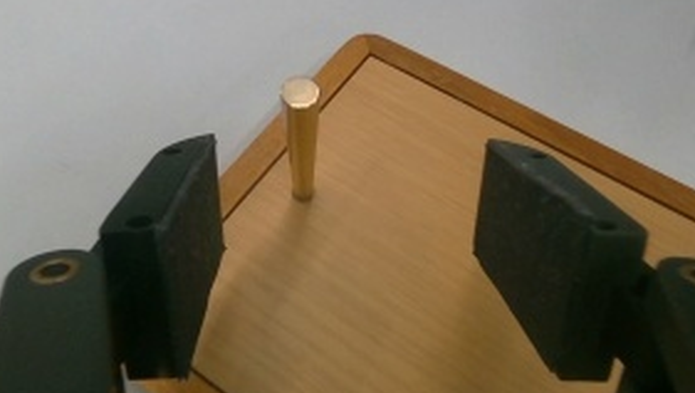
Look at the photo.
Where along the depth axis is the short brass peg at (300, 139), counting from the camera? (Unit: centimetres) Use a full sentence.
The distance between the lens and the short brass peg at (300, 139) is 11.4 cm.
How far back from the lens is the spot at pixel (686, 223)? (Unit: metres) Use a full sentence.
Seen from the camera, the spot at pixel (686, 223) lies at a depth of 0.159 m.
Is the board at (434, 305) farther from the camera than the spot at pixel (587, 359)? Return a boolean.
true
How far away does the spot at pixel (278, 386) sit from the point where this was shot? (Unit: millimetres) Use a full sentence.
Relative to the camera, the spot at pixel (278, 386) sits at a depth of 128 mm.
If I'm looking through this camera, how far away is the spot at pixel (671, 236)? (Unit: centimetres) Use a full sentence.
The spot at pixel (671, 236) appears at a camera distance of 15.7 cm.
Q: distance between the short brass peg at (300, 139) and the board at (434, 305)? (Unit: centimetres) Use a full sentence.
The distance of the short brass peg at (300, 139) from the board at (434, 305) is about 6.0 cm.
